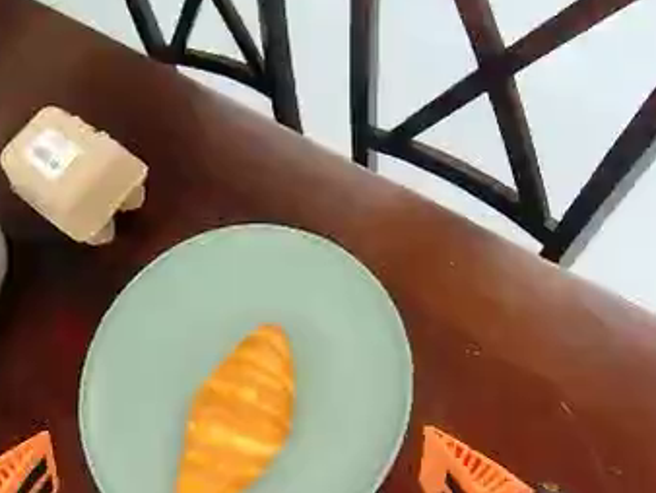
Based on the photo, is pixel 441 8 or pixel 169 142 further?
pixel 441 8

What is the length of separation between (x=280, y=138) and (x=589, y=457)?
348 millimetres

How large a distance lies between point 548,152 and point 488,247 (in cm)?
104.6

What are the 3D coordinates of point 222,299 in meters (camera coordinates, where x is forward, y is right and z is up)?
(0.373, -0.088, -0.043)

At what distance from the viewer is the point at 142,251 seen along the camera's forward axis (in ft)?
1.37

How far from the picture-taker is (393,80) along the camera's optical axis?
1.53 m

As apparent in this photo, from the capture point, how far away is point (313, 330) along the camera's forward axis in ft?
1.15

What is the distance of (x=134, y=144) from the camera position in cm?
49.0

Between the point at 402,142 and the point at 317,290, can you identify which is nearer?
the point at 317,290

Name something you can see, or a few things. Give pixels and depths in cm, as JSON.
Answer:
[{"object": "round green plate", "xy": [352, 313], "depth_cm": 34.9}, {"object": "orange-brown croissant", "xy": [235, 422], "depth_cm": 28.0}, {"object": "small carton", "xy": [70, 175], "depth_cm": 38.7}]

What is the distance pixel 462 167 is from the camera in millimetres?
700

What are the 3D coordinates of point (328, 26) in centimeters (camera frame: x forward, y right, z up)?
(170.5, -1.6, 71.7)

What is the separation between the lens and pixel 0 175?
0.51m

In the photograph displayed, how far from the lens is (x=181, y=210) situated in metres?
0.43

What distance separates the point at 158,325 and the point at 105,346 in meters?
0.05

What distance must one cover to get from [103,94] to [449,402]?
50.0 cm

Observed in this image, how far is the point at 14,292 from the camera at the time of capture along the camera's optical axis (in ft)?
1.36

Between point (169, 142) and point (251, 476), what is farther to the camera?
point (169, 142)
